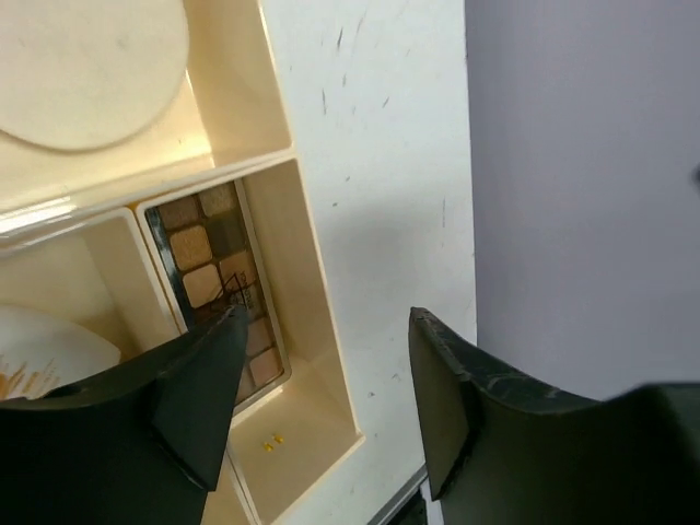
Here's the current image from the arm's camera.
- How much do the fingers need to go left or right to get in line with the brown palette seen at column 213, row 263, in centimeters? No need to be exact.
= 6 to the left
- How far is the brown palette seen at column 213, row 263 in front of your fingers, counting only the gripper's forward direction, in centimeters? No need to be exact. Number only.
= 6
